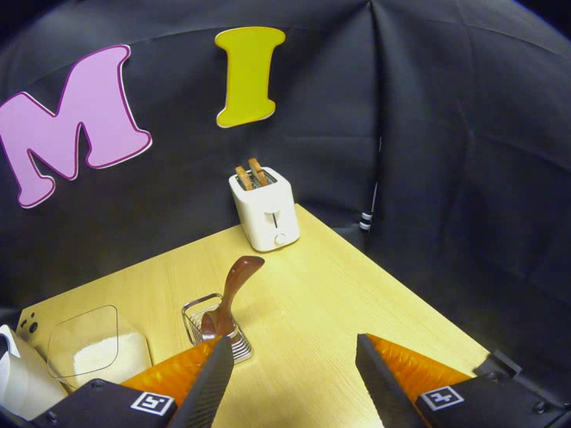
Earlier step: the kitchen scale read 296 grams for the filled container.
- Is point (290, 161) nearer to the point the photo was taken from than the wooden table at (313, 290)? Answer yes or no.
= no
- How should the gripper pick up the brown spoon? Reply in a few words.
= Grasp it by the handle
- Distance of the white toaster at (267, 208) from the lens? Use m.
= 0.533
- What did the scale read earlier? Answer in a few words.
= 296 grams
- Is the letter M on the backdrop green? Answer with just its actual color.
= Pink
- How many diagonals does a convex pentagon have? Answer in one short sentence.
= A convex pentagon has five diagonals.
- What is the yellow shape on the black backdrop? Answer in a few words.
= A letter I
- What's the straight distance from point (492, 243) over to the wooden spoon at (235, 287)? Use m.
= 0.591
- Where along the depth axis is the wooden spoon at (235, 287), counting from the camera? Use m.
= 0.295
